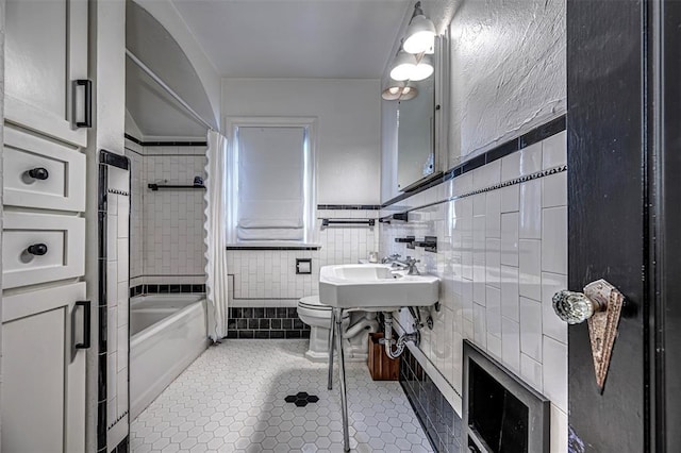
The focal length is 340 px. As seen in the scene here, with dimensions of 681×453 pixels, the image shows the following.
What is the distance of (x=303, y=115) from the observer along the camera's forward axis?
10.1 feet

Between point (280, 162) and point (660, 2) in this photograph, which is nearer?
point (660, 2)

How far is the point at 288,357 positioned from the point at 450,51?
2.24 m

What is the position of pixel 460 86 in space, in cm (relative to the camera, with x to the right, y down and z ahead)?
(46, -54, 131)

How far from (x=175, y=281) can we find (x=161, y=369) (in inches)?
49.0

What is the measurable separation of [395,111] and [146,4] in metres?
1.59

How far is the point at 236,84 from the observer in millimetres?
3041

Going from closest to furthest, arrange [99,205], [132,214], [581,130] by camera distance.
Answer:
[581,130] < [99,205] < [132,214]

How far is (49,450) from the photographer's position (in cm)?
110

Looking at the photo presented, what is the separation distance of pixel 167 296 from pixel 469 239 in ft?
9.39

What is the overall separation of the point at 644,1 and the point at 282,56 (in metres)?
2.67

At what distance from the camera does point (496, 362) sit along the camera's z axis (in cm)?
97

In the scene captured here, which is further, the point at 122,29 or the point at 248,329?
the point at 248,329

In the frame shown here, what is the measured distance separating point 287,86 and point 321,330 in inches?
83.3

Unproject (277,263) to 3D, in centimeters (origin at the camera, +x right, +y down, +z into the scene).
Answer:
(-56, 33, 305)

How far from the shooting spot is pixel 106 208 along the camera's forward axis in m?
1.35

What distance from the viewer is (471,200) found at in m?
1.18

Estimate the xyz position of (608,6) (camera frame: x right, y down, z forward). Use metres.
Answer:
(0.32, -0.26, 0.41)

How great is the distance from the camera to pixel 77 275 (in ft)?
4.00

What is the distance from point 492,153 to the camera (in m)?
1.03

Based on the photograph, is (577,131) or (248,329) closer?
(577,131)

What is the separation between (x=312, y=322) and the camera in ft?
8.27

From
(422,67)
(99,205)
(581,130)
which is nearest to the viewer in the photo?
(581,130)
